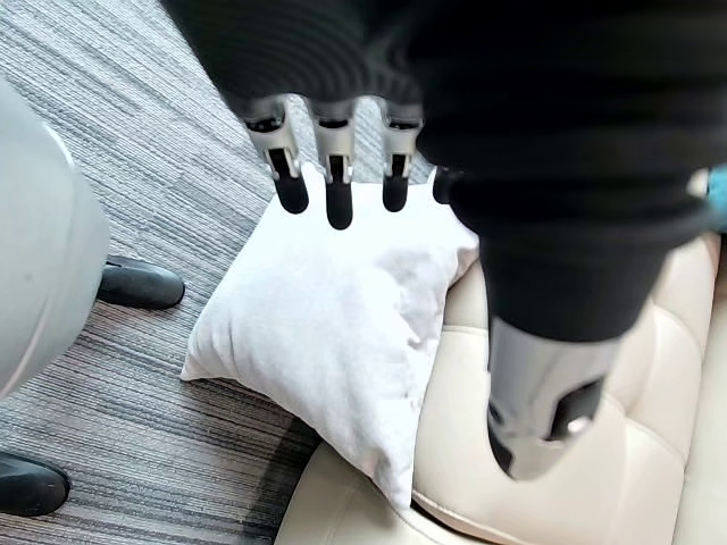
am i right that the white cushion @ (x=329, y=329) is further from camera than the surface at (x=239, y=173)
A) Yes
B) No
B
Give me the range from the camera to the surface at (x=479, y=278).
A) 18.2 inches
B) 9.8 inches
A
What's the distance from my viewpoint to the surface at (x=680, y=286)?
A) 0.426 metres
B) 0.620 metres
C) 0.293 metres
B
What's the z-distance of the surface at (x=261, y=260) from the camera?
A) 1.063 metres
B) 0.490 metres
B
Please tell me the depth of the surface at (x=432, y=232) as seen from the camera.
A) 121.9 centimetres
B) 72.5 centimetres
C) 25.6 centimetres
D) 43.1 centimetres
D
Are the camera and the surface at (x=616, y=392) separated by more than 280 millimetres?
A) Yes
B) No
A
